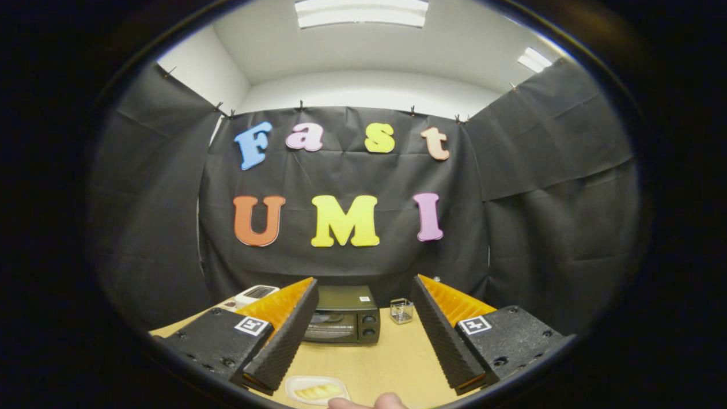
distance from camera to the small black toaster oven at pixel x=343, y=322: 16.7 inches.
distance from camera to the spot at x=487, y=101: 56.3 inches.
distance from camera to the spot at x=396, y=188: 42.3 inches.
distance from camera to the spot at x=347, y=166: 42.9 inches.
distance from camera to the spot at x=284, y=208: 37.7 inches.
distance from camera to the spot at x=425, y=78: 59.0 inches.
